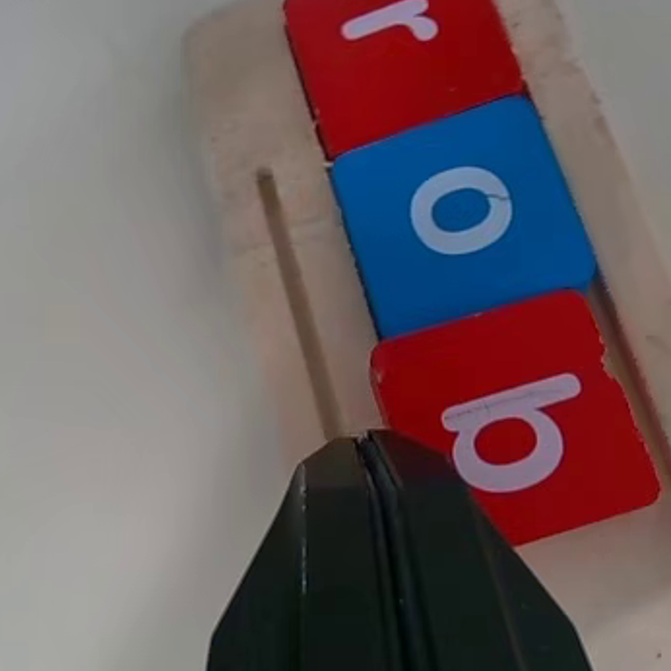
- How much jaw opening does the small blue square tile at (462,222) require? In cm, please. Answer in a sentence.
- Measured across, the small blue square tile at (462,222) comes to 3.3 cm.
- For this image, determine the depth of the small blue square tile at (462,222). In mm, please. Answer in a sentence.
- The camera sees the small blue square tile at (462,222) at a depth of 113 mm.
